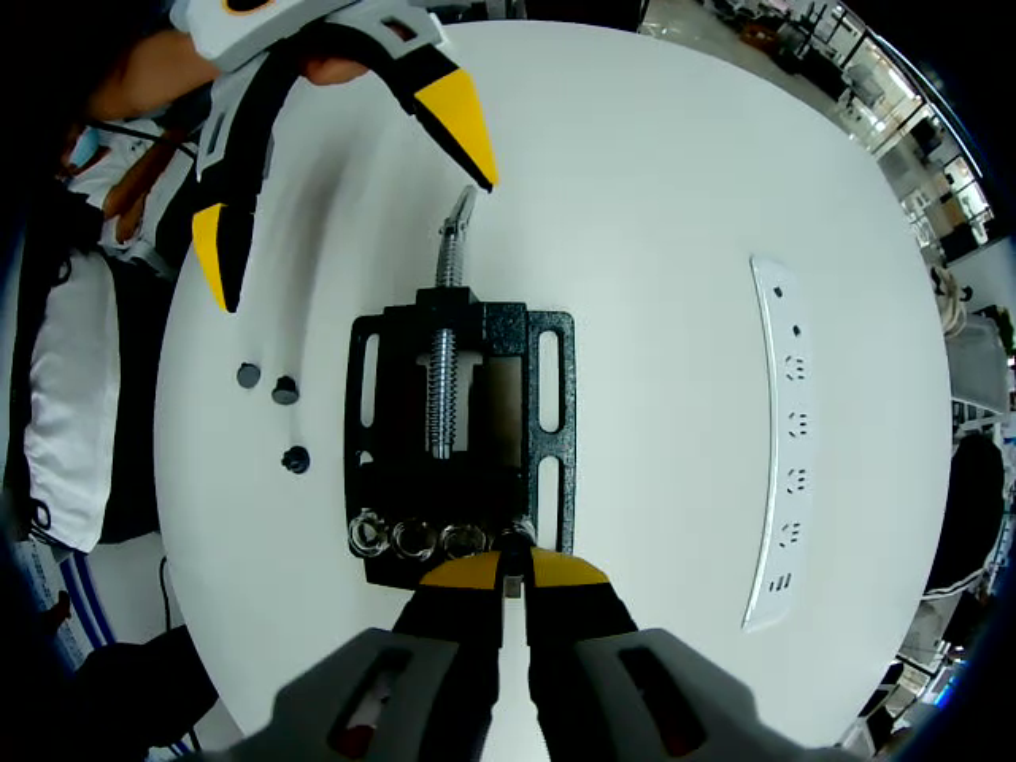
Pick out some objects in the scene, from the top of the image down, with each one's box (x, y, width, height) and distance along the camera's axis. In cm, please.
1. white power strip: [743, 257, 75, 373]; 17.6 cm
2. small black cap: [237, 362, 23, 27]; 18.9 cm
3. small black cap: [271, 376, 29, 29]; 18.3 cm
4. small black cap: [281, 446, 30, 29]; 18.2 cm

